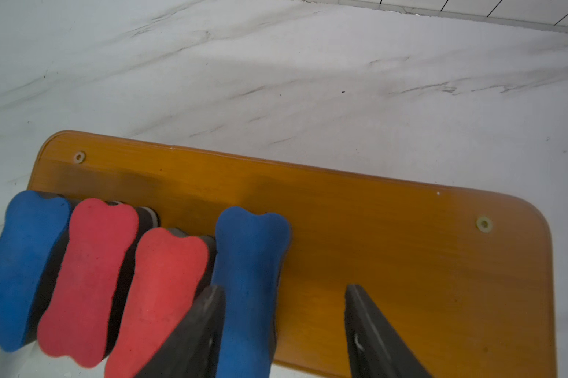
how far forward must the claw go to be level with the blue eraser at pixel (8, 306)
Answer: 1.6 cm
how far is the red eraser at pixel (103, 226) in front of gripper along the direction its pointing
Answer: 3.7 cm
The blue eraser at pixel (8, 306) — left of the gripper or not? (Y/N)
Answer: Y
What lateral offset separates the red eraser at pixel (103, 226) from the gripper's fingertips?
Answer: Left: 9.5 cm
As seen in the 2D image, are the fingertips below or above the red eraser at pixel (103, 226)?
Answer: Below
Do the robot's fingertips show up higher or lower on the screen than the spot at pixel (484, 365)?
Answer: Higher
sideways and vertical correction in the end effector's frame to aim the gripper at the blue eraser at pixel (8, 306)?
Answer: Left: 13.9 cm, down: 2.9 cm
